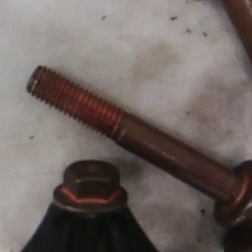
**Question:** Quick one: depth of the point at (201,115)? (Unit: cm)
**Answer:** Depth: 11.9 cm.

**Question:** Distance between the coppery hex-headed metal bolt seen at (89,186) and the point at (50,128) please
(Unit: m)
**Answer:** ~0.022 m

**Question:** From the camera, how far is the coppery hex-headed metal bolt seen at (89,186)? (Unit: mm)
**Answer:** Estimated at 105 mm.

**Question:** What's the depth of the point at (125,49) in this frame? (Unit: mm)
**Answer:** 113 mm.

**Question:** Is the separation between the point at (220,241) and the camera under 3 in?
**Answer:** No.

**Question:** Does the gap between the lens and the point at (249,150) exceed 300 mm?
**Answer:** No.

